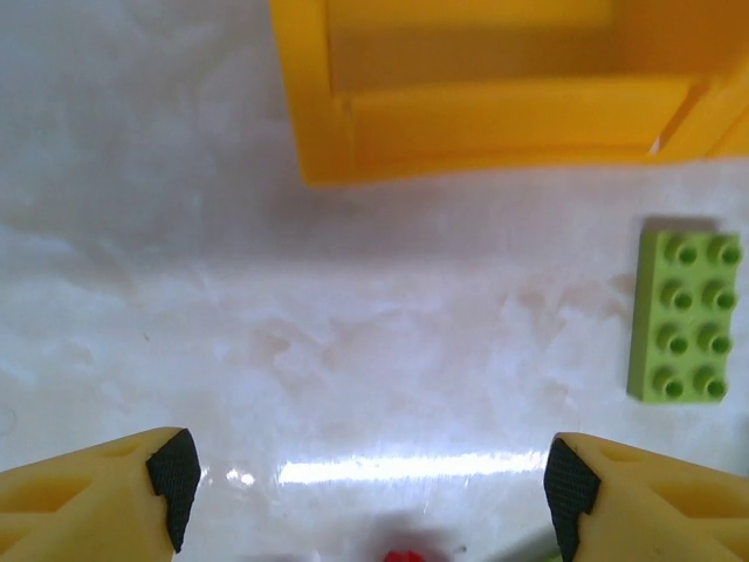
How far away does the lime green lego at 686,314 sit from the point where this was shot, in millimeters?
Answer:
About 165 millimeters
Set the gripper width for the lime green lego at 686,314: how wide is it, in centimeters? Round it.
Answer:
About 3 centimeters
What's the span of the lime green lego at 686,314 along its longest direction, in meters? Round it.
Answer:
About 0.06 meters
